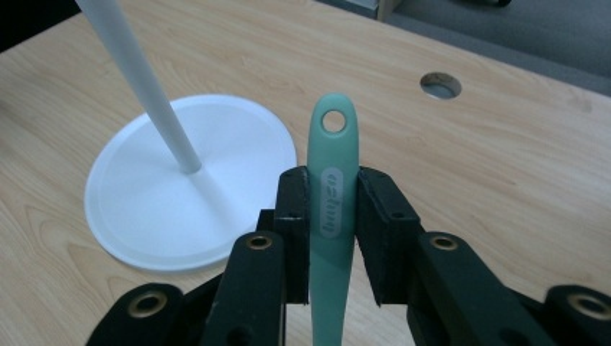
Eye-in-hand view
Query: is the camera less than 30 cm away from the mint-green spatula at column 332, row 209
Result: yes
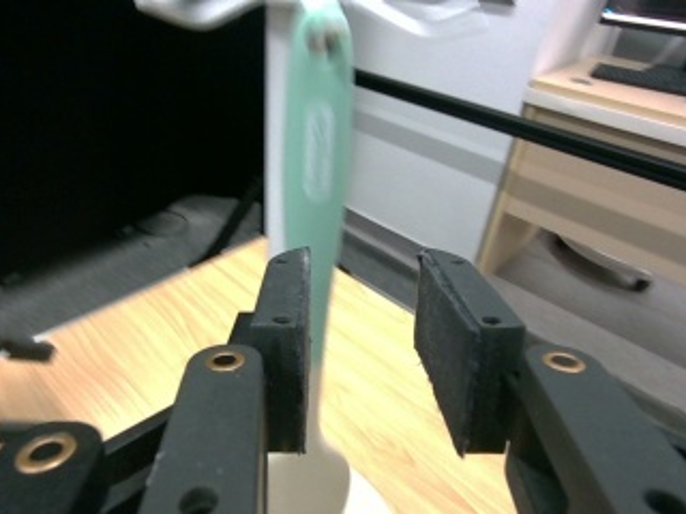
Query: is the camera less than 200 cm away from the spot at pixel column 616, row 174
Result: yes
